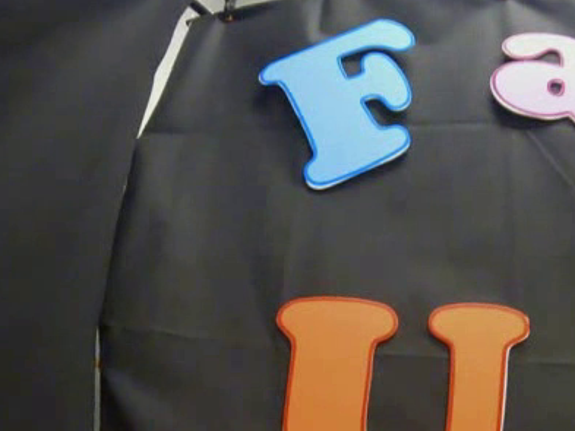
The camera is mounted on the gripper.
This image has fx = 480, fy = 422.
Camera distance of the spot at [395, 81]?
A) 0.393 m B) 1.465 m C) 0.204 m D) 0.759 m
D
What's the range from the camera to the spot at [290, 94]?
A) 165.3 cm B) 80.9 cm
B
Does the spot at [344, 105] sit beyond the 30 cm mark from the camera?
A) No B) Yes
B
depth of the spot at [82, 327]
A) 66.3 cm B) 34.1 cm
A
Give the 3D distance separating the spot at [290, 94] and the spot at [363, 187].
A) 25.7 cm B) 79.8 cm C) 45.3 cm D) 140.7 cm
A
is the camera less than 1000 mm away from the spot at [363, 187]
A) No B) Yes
B
